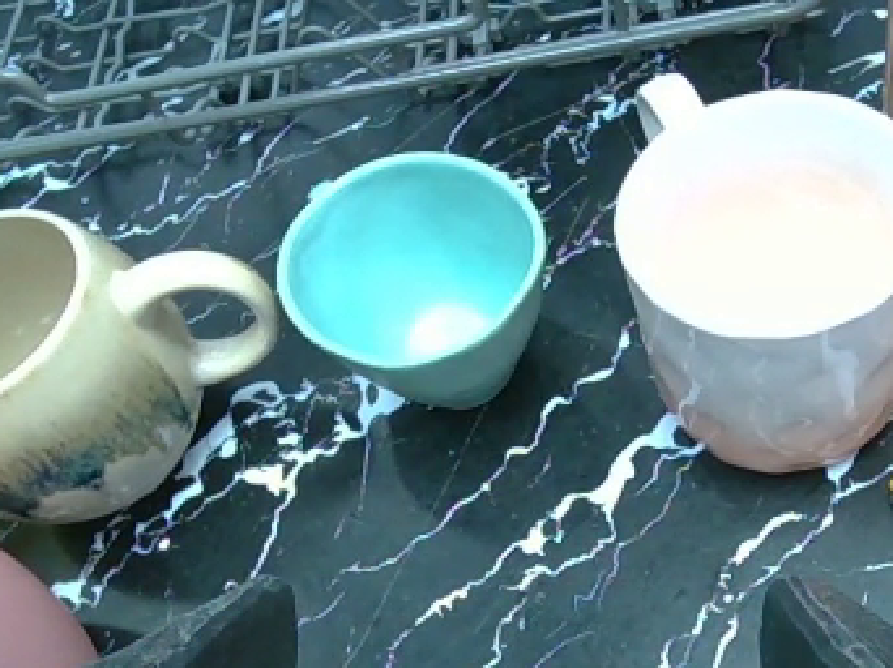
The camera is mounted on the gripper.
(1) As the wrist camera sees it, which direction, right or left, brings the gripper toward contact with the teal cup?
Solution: left
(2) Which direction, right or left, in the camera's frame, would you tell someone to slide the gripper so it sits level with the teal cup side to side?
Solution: left
